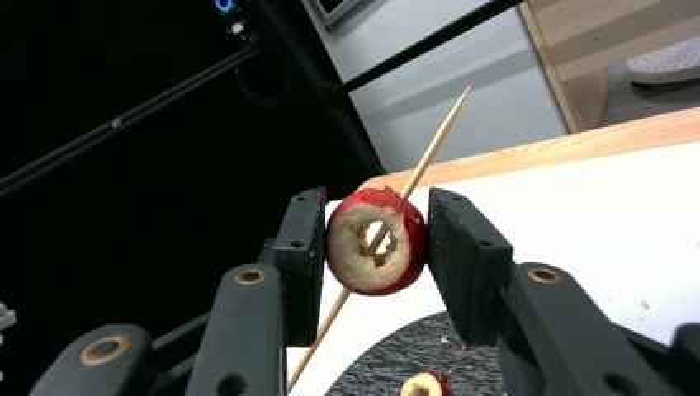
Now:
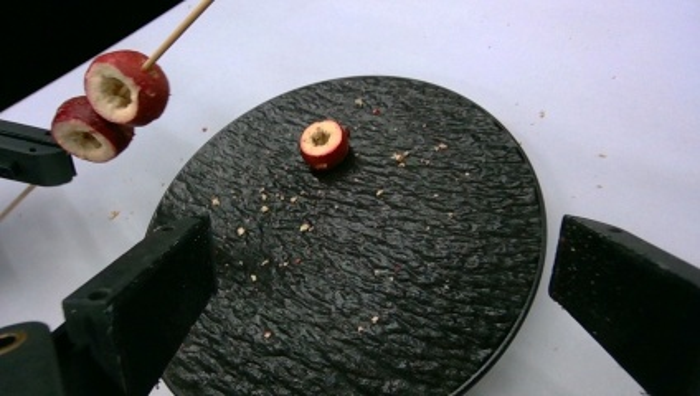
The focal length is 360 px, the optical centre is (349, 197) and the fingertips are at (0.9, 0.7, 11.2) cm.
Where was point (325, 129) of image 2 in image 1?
[422, 384]
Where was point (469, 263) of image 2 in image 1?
out of view
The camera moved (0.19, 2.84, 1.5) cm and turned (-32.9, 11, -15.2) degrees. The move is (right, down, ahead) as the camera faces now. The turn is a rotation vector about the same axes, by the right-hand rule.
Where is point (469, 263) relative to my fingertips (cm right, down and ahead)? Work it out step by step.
In image 1: out of view, so can't triangulate
Depth ≈ 15.8 cm
Right of the camera = (x − centre x) × depth ÷ focal length = (469 − 349) × 15.8 ÷ 360 = 5.3 cm
Down from the camera = (y − centre y) × depth ÷ focal length = (263 − 197) × 15.8 ÷ 360 = 2.9 cm
From the fingertips = (right, down, depth) − fingertips = (5.3, 2.9, 15.8) − (0.9, 0.7, 11.2) = (4.4, 2.2, 4.6) cm
Between the fingers? no
